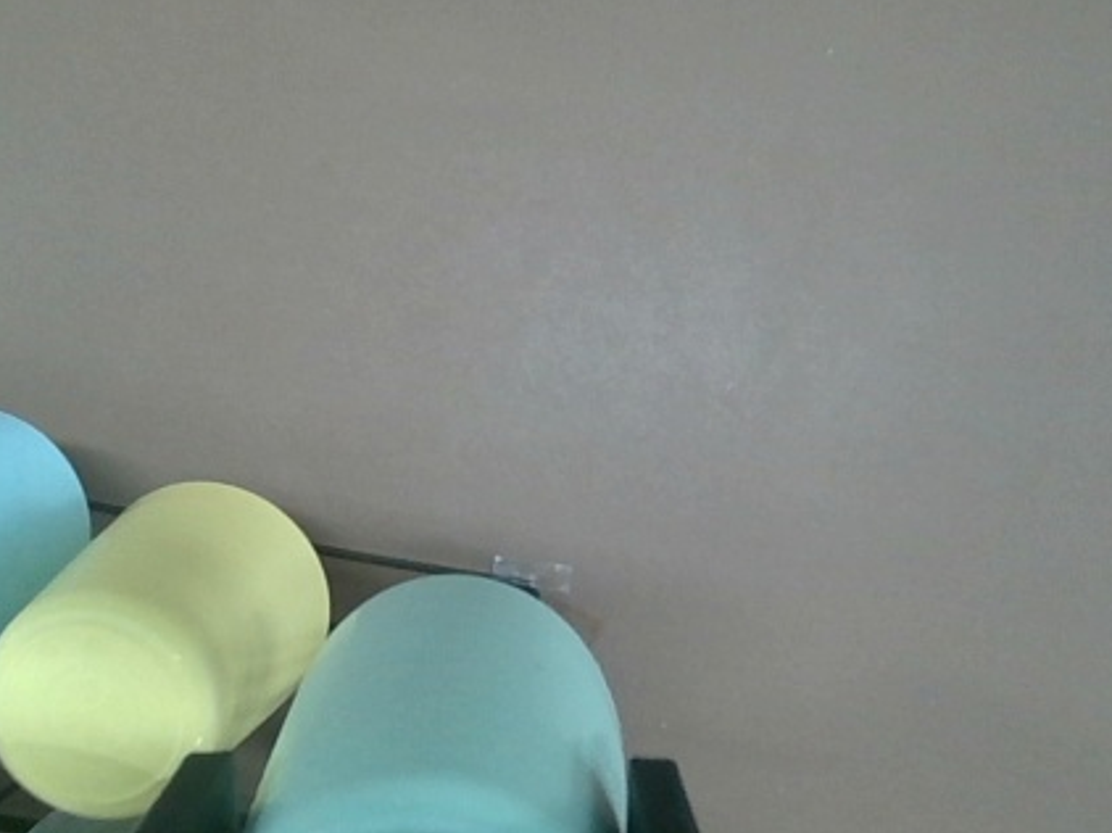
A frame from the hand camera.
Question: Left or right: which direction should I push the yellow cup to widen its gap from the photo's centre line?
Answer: left

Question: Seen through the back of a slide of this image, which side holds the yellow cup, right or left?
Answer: right

